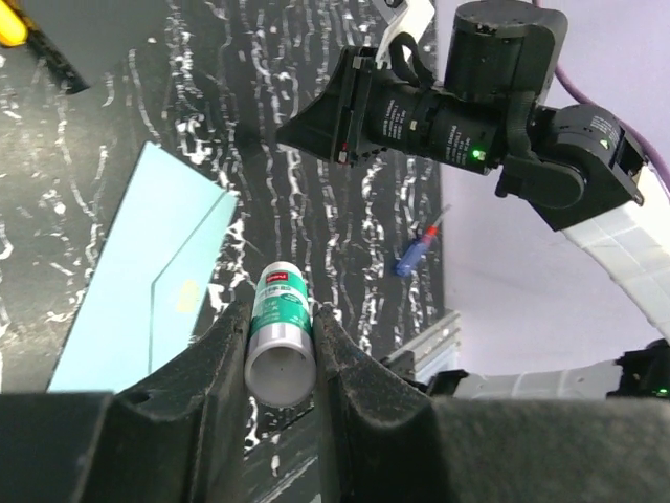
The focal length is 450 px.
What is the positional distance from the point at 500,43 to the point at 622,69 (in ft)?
1.653

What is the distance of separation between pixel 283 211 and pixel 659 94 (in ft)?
1.840

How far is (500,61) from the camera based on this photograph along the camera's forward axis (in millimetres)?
316

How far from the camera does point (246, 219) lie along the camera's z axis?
0.464 m

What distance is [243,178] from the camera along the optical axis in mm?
457

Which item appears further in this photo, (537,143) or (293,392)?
(537,143)

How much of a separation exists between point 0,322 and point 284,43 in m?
0.388

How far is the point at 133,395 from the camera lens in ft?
0.239

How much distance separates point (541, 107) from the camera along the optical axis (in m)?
0.355

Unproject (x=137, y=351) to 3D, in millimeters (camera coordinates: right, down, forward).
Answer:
(-168, 85, 368)

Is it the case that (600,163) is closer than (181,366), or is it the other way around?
(181,366)

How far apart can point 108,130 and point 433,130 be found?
0.845ft

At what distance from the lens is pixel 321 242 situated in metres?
0.568

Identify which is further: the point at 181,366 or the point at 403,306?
the point at 403,306

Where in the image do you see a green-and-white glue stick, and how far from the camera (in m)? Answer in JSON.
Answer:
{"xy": [281, 335], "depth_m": 0.118}

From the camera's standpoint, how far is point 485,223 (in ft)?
2.739

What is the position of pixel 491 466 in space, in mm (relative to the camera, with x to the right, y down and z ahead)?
(10, 15, 31)

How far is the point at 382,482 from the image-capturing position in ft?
0.178
